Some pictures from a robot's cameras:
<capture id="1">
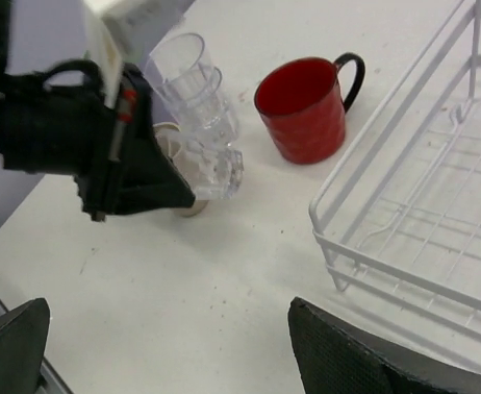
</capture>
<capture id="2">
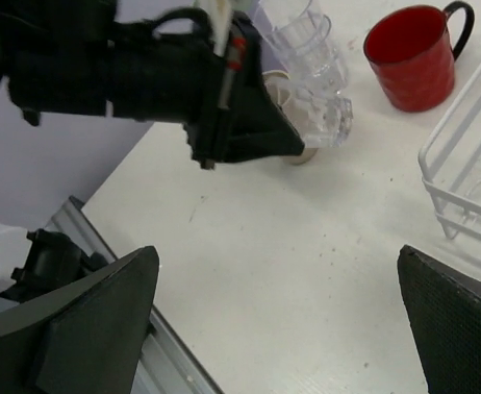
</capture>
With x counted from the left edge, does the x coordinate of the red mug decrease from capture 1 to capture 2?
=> No
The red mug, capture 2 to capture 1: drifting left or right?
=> Left
